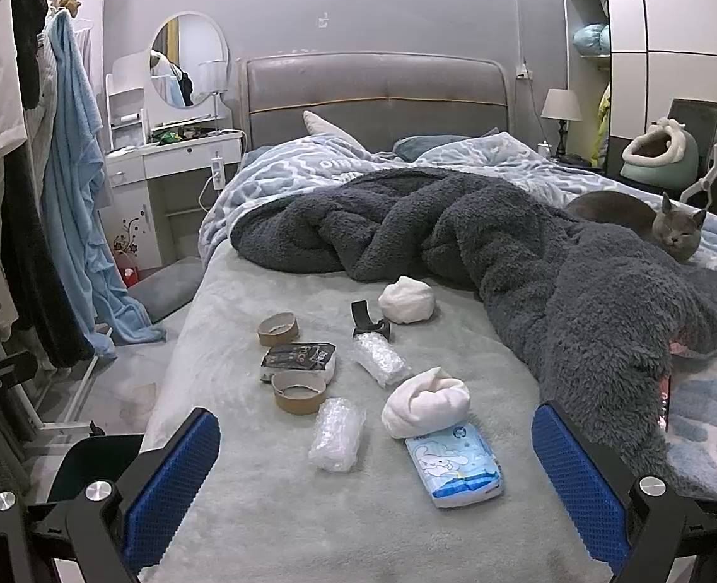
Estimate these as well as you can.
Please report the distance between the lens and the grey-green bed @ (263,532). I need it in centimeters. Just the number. 22.6
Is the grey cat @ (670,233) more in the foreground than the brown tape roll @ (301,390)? no
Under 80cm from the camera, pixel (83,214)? no
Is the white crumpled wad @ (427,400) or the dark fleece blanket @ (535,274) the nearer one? white crumpled wad
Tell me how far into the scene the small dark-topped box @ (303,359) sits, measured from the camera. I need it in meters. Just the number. 0.393
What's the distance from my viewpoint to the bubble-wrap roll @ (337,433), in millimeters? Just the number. 286
